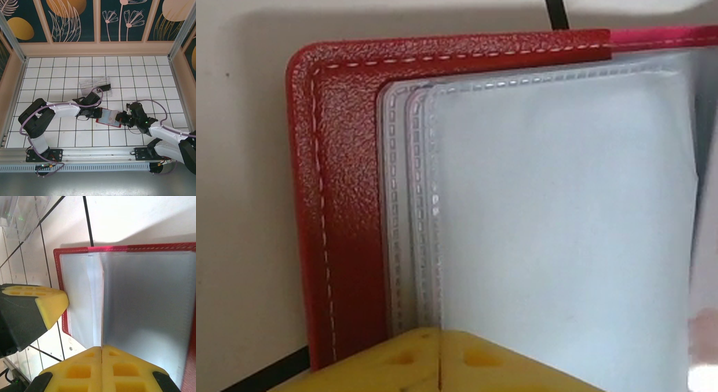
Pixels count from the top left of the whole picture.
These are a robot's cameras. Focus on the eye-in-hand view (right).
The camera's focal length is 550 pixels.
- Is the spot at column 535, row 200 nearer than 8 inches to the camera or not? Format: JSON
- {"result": true}
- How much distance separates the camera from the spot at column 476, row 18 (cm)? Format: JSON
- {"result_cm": 9.5}
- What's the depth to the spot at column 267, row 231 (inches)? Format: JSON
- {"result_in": 3.4}
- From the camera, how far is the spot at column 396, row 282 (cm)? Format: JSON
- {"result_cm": 9.0}
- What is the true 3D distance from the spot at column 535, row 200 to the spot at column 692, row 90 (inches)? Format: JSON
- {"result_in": 1.7}
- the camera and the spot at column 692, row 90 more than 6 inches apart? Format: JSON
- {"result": false}
